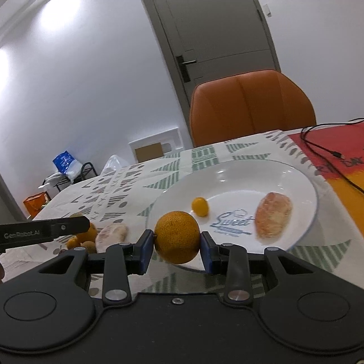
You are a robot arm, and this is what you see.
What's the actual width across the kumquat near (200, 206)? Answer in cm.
2.4 cm.
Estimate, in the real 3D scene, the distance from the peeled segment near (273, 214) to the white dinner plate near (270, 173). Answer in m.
0.081 m.
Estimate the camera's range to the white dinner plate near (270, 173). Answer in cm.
27.8 cm.
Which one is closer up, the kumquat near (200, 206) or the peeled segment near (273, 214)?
The peeled segment.
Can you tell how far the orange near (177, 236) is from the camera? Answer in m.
0.127 m.
